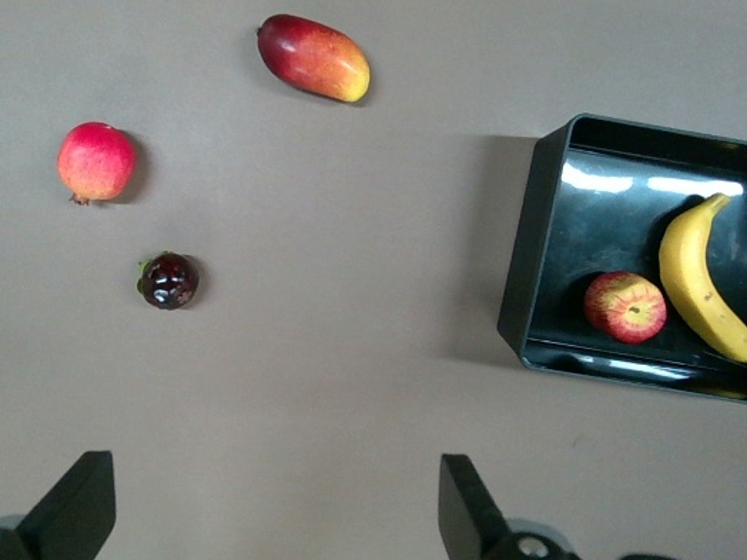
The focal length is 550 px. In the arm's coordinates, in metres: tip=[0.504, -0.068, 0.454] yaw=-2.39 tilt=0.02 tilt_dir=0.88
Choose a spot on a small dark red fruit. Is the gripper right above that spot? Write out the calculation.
Small dark red fruit: pixel (168, 282)
Spot straight below the gripper: (309, 292)
Error right in the picture ~ -0.145 m
Error up in the picture ~ 0.019 m
Picture right, in the arm's axes = (cos(yaw), sin(yaw)) = (cos(-2.39), sin(-2.39)) = (-0.731, -0.683)
Picture up, in the arm's axes = (-sin(yaw), cos(yaw)) = (0.683, -0.731)
Move = error right * picture right + error up * picture up = -0.145 * (-0.731, -0.683) + 0.019 * (0.683, -0.731) = (0.119, 0.085) m
New position = tip + move = (0.504, -0.068) + (0.119, 0.085) = (0.623, 0.017) m
Distance to move = sqrt(0.119**2 + 0.085**2) = 0.146 m
Lined up (within 0.02 m)? 0.146 >= 0.02, so no
